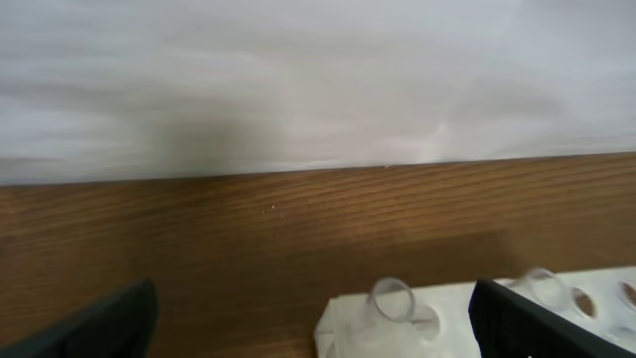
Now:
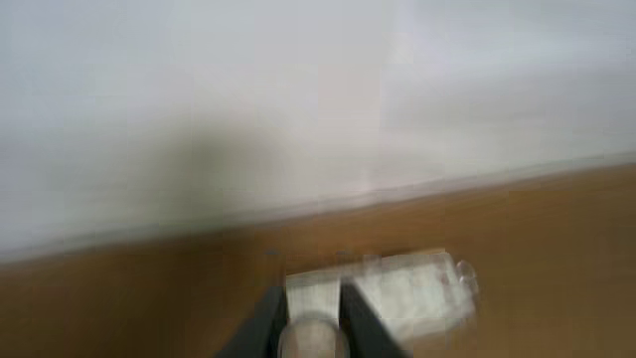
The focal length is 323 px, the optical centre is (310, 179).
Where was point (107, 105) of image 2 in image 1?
out of view
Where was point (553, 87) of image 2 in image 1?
out of view
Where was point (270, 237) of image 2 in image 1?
[285, 176]
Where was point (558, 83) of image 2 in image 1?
out of view
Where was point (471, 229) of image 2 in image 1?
[586, 194]
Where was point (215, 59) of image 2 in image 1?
out of view
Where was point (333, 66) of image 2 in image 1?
out of view
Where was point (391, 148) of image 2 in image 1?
[526, 26]
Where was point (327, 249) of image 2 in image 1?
[373, 202]
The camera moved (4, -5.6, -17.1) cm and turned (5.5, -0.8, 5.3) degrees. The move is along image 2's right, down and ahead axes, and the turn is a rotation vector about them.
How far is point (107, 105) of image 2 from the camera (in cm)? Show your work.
Same point in image 1: out of view, so can't triangulate
Depth ≈ 27.1 cm
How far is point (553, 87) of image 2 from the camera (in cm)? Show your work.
Same point in image 1: out of view, so can't triangulate
Depth ≈ 36.2 cm
